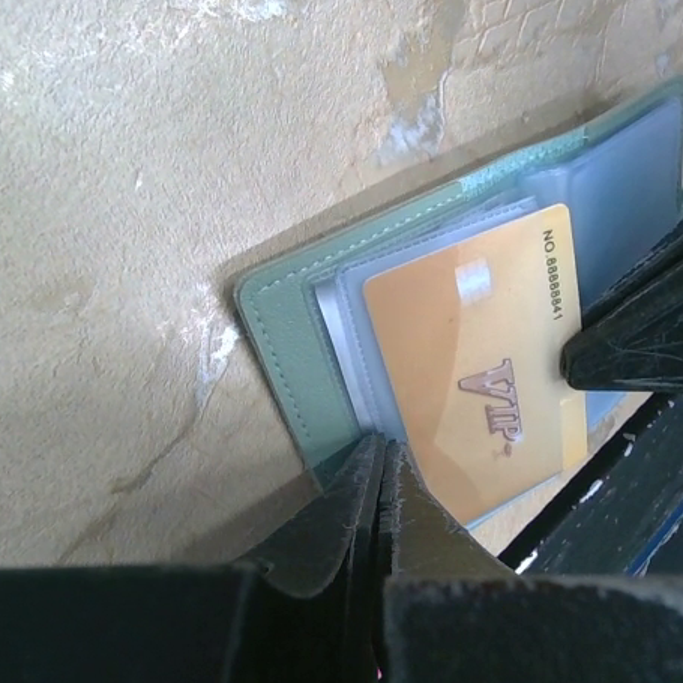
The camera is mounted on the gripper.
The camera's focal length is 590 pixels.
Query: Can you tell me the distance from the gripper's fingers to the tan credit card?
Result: 4.0 cm.
